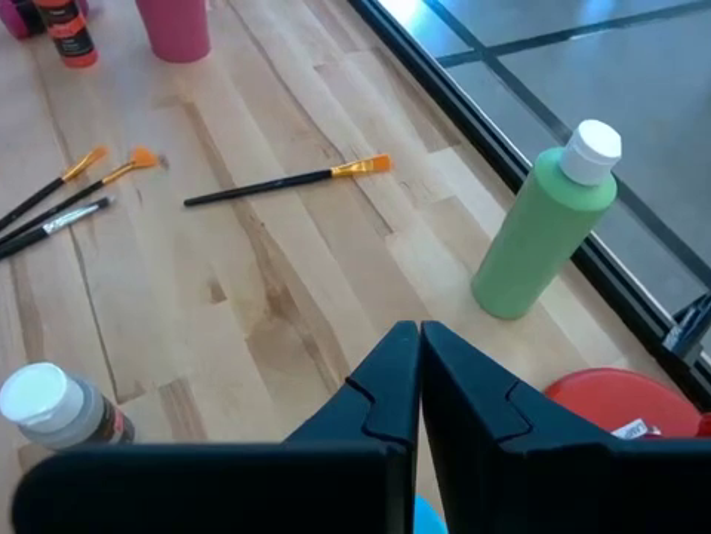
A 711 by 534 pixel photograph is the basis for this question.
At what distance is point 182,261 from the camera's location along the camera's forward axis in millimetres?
378

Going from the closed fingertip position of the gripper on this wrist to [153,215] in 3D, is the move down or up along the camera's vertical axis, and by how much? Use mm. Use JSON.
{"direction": "up", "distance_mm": 59}

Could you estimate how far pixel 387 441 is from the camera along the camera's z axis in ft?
0.19

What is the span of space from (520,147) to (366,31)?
51.16 inches

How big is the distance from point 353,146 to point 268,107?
0.10 meters

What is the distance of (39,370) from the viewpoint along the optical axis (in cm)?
22.6

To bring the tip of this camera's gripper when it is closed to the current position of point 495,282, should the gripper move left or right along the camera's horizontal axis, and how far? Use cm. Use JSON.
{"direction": "right", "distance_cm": 8.5}

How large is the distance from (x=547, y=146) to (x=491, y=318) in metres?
1.57

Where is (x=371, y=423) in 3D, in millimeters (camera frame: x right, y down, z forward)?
(2, 20, 63)

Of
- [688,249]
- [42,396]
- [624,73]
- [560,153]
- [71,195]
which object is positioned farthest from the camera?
[624,73]

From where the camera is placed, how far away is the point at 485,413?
0.07 m

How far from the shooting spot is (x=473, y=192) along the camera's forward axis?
1.441 feet

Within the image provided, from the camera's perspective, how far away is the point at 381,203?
0.42m

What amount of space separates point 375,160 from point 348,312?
0.15 m

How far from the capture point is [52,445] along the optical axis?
0.24 metres

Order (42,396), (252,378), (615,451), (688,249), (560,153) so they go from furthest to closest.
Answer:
1. (688,249)
2. (252,378)
3. (560,153)
4. (42,396)
5. (615,451)

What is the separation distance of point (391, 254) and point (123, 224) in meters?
0.21

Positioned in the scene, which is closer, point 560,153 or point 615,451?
point 615,451

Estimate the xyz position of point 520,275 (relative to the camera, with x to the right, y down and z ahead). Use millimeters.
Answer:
(113, 5, 323)

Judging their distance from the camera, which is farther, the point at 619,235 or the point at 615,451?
the point at 619,235

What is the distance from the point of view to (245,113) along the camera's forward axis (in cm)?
47.3

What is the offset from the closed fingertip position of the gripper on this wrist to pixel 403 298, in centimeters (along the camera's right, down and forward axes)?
(2.1, 0.7, 26.5)

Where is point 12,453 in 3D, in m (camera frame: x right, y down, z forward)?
(-0.203, 0.111, 0.297)

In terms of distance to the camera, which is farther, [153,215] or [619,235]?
[619,235]

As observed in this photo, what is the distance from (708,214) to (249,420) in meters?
1.86

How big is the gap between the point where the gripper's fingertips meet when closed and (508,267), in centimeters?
23.5

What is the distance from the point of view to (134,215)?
39.7cm
